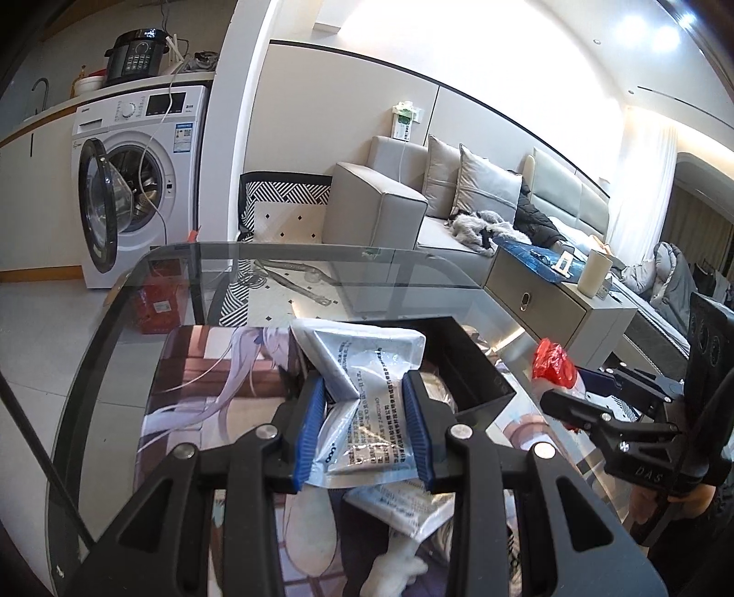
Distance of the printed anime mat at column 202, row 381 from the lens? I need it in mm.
240 millimetres
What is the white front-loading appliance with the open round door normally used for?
It is normally used for washing clothes and other laundry.
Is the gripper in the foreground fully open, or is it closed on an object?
The gripper in the foreground is closed on a silver-white packet.
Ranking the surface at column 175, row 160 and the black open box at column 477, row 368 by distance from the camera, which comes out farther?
the surface at column 175, row 160
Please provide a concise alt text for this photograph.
A wide-angle view of a living space with a glass table, a sofa and a washing machine, seen from behind a black gripper with blue pads.
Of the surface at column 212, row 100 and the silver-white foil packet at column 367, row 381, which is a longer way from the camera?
the surface at column 212, row 100
